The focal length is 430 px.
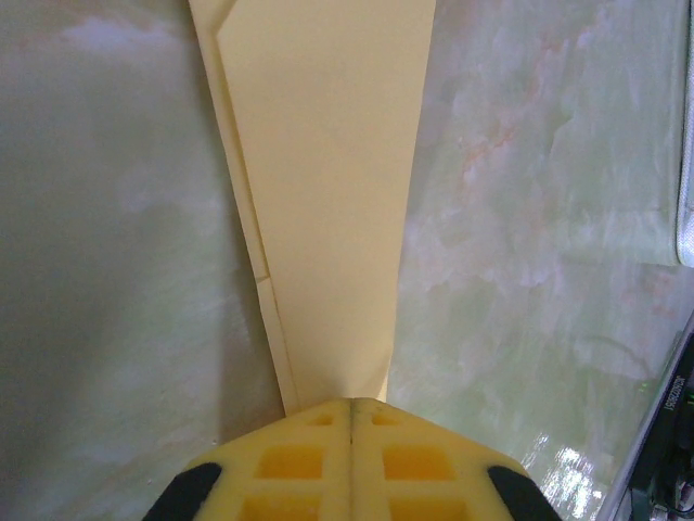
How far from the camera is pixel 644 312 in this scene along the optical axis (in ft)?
0.890

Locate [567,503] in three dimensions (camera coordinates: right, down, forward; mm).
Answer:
(106, 117, 203)

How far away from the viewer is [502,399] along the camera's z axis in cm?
14.8

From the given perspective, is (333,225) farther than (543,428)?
No

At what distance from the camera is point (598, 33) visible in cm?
18.0

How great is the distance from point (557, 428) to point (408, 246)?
13.5cm

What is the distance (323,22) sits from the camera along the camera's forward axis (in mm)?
77

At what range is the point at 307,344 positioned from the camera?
0.273ft

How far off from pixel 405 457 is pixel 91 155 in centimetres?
6.7

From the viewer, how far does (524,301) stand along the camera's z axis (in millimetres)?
153

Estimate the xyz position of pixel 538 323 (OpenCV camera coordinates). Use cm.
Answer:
(7.3, 2.4, 16.3)

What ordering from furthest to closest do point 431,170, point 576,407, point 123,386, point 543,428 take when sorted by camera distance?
1. point 576,407
2. point 543,428
3. point 431,170
4. point 123,386

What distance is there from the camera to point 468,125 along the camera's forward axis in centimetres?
12.0

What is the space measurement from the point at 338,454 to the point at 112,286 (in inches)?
1.70

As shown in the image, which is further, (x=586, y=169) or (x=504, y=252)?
(x=586, y=169)

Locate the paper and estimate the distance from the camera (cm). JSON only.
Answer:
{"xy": [325, 163], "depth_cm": 8.1}

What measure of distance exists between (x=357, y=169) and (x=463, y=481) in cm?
5.8

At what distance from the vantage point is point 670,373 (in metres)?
0.345
